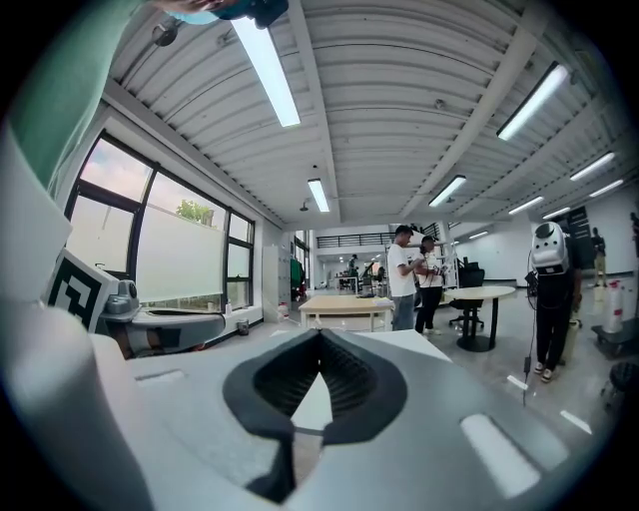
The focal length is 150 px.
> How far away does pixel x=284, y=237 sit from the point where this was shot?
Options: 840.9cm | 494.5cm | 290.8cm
494.5cm
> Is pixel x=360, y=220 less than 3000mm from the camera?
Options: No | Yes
No
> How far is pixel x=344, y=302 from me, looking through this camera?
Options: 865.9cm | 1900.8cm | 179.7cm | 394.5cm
179.7cm
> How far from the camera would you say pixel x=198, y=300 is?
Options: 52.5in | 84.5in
84.5in
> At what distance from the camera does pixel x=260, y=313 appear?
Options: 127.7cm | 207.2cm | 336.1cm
336.1cm
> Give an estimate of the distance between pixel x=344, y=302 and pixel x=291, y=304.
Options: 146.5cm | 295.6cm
295.6cm
